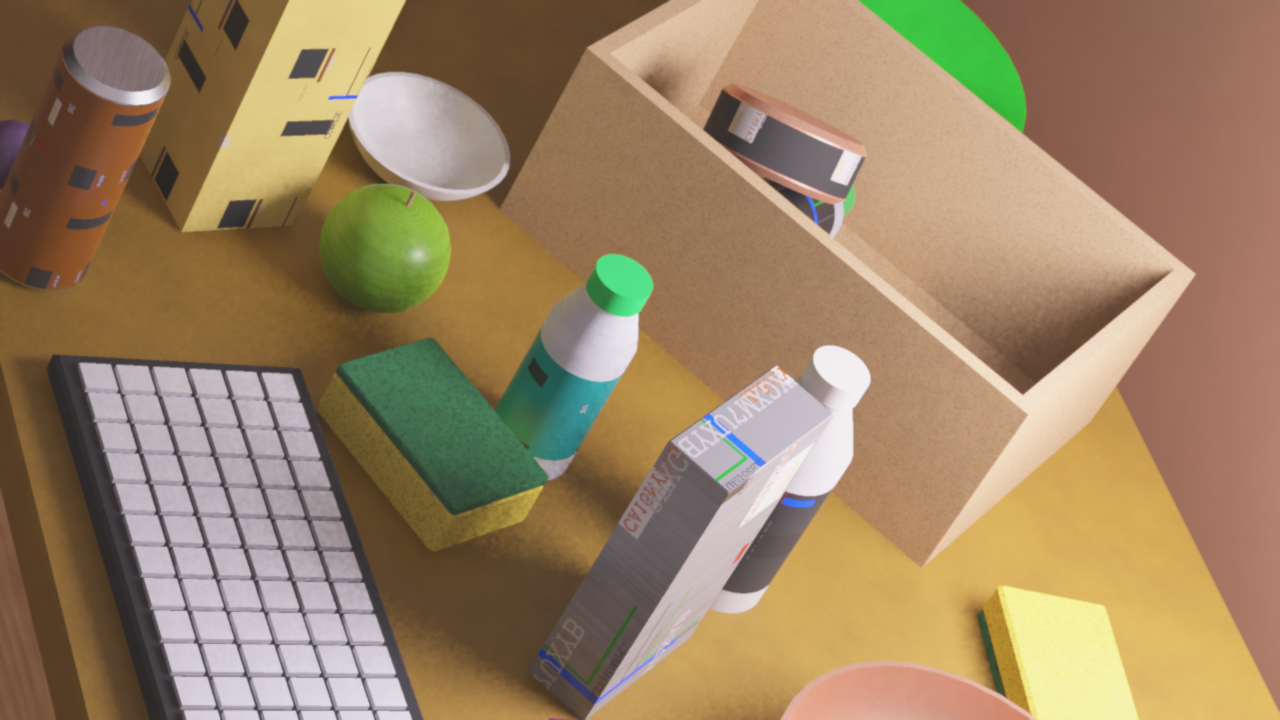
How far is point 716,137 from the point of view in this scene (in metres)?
1.963

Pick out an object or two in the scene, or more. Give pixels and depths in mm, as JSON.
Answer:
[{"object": "sponge", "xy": [432, 443], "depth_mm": 1800}, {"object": "bowl", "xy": [428, 137], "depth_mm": 2017}]

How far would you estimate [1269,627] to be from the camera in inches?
85.49

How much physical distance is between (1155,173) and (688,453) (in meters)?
0.718

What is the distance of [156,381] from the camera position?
5.831 ft

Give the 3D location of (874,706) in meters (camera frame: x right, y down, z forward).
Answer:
(0.114, 0.168, 1.798)

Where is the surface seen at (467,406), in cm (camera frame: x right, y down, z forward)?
(-8.5, 2.3, 183.0)

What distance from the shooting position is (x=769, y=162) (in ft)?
6.383

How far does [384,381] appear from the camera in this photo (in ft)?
5.961

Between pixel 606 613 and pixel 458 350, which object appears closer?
pixel 606 613

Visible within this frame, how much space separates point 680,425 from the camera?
1942mm

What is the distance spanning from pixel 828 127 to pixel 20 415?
0.486m

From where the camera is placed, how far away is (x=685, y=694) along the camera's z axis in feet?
5.908

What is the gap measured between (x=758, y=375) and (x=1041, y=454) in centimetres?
17.5

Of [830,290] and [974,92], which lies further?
[974,92]

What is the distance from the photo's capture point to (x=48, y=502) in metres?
1.714

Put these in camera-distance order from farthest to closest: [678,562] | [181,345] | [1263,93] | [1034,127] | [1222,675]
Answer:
[1034,127]
[1263,93]
[1222,675]
[181,345]
[678,562]

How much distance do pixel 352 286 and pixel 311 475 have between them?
134 millimetres
